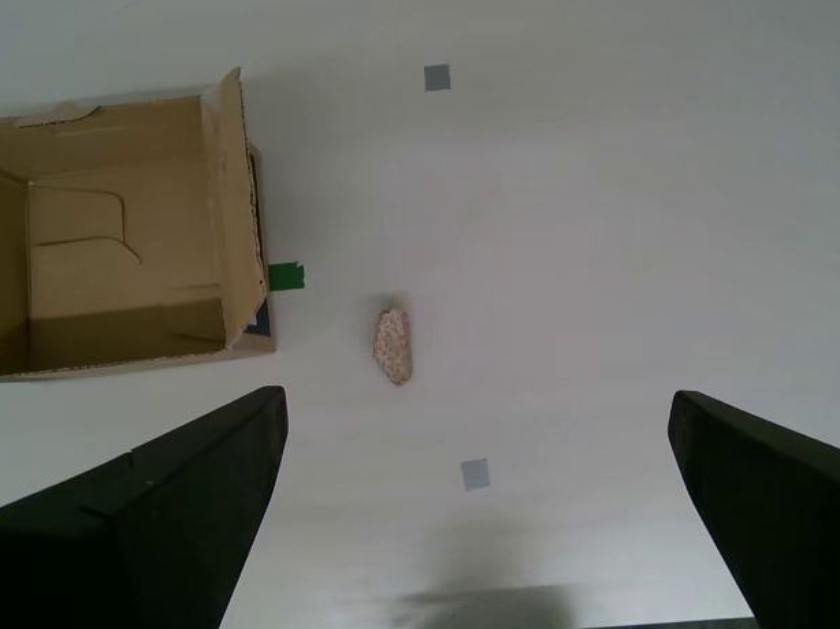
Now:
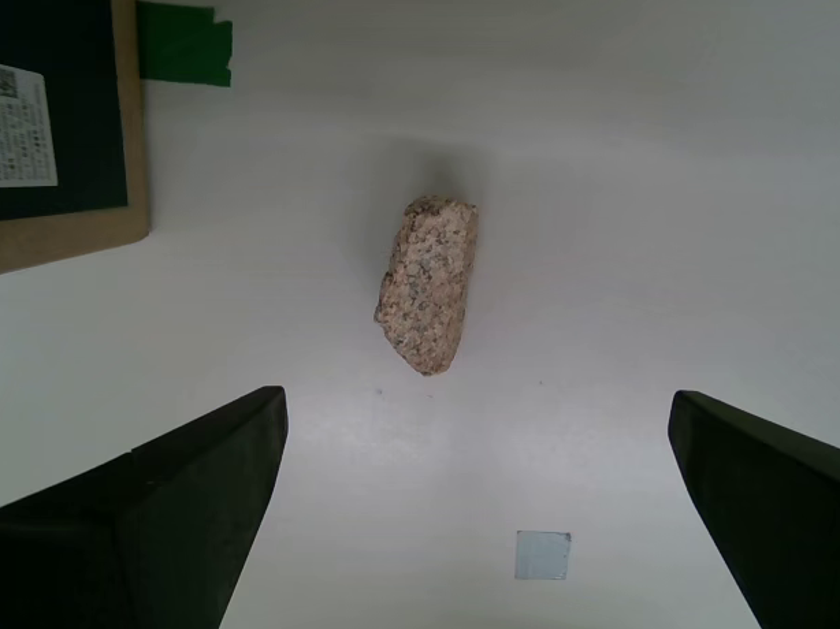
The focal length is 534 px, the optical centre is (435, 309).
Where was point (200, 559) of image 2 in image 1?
on the gripper
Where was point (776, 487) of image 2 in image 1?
on the gripper
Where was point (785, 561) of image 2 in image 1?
on the gripper
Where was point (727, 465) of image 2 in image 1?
on the gripper
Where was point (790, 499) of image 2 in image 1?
on the gripper
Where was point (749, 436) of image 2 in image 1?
on the gripper
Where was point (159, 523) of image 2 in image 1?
on the gripper
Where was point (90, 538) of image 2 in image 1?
on the gripper
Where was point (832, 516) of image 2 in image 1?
on the gripper
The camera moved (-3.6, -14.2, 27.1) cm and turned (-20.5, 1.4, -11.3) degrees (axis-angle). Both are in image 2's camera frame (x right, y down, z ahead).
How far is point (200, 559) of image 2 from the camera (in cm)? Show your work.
Match in image 1: it moves with the camera, so can't triangulate
Depth by eye ≈ 7.5 cm
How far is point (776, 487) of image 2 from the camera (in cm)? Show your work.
Match in image 1: it moves with the camera, so can't triangulate
Depth by eye ≈ 7.8 cm
